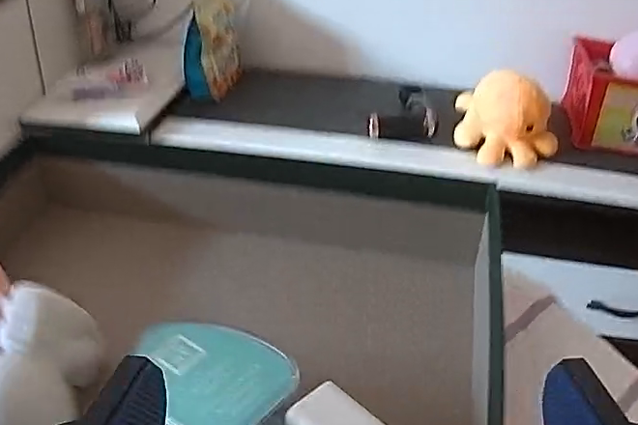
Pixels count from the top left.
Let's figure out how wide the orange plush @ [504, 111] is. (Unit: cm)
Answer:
Around 15.3cm, I'd say.
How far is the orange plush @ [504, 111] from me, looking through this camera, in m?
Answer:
Depth: 1.009m.
